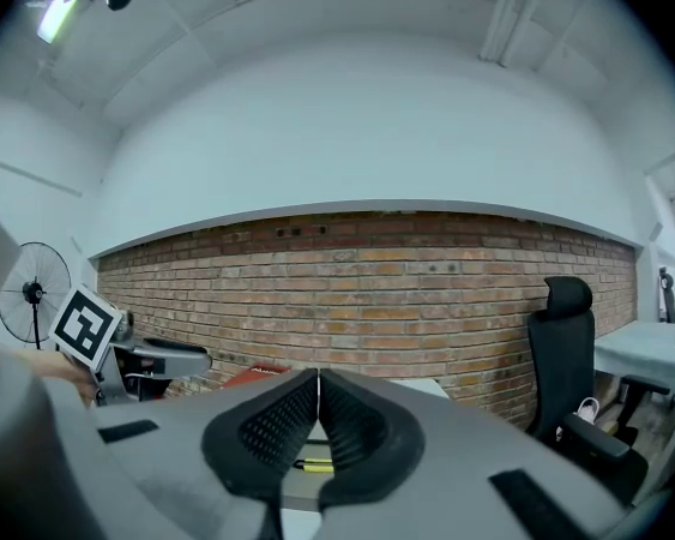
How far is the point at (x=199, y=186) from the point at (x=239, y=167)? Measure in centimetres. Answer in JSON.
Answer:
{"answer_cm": 23.0}
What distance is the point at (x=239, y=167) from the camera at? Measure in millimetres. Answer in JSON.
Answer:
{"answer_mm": 653}
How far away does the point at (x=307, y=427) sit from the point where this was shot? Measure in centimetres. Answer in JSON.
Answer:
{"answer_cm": 8.7}
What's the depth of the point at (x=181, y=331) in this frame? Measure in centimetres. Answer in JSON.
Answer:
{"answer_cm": 76.1}
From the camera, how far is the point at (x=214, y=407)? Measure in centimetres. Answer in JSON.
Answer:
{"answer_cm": 4.9}
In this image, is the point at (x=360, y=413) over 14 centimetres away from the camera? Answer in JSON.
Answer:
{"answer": false}
